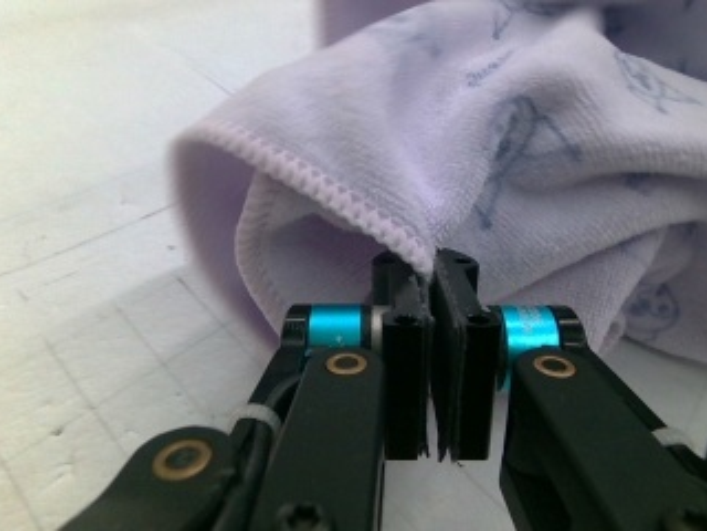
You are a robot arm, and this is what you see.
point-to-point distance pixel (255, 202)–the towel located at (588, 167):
6.9 cm.
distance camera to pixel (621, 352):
16.0 cm.
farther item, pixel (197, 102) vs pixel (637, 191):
Pixel (197, 102).
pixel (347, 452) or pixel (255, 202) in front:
Pixel (347, 452).
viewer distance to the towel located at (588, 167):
9.7 cm.
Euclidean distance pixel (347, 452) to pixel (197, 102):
21.3 cm.
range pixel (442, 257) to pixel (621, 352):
10.3 cm.
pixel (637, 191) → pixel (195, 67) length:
22.7 cm.
